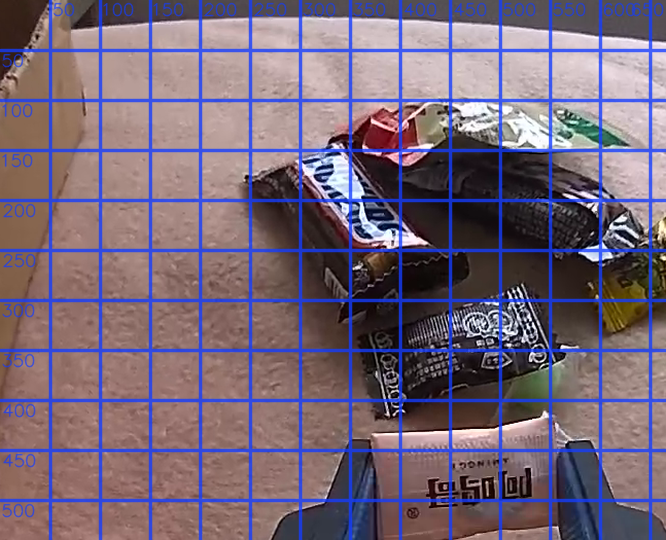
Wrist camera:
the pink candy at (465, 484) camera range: 11 cm.
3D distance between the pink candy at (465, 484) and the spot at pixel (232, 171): 15 cm.
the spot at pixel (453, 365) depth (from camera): 16 cm.
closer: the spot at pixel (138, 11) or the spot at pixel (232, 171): The spot at pixel (232, 171).
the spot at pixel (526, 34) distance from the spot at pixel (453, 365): 21 cm.
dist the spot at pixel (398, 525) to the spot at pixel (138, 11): 75 cm.
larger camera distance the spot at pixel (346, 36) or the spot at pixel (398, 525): The spot at pixel (346, 36).
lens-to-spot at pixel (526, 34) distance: 30 cm.
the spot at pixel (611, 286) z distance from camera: 18 cm.
